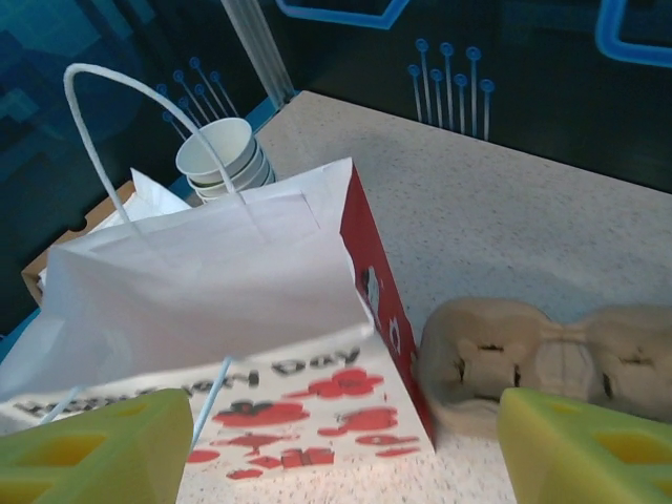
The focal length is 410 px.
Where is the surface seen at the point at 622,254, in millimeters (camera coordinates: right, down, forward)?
(298, -2, 426)

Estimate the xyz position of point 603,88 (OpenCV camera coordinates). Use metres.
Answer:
(0.271, -0.171, 0.415)

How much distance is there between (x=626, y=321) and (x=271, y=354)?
27.4 cm

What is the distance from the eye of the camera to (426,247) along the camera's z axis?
50.0cm

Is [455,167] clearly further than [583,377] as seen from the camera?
Yes

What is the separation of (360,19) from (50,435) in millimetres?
610

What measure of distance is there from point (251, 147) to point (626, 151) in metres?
0.409

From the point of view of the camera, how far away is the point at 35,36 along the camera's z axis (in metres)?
0.521

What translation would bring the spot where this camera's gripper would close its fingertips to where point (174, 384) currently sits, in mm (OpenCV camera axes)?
(-79, 27, 102)

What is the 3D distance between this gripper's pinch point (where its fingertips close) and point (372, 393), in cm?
14.8

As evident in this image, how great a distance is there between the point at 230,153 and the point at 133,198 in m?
0.327

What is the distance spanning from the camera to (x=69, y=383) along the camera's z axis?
0.256 metres

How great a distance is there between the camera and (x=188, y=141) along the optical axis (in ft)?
1.489

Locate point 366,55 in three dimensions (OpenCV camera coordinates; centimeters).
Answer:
(4.3, -29.6, 60.2)

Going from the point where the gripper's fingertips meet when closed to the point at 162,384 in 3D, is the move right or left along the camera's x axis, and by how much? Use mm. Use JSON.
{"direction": "left", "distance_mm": 85}

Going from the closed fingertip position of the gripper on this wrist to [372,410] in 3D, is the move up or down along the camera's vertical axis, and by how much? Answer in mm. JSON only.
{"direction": "down", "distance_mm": 62}

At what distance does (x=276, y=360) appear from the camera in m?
0.185

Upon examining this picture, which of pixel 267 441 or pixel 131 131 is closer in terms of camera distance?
pixel 267 441

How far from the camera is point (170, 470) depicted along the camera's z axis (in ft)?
0.270

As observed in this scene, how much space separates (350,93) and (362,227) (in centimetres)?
52.4

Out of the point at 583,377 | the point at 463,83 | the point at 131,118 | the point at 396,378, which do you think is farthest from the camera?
the point at 131,118

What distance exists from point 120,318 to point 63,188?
41.7 cm

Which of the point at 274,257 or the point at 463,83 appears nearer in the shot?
the point at 274,257

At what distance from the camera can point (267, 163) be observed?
466 mm

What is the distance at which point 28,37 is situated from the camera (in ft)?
1.697

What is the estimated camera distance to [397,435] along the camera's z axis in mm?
314

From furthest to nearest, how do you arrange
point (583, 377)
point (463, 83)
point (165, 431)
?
point (463, 83) > point (583, 377) > point (165, 431)
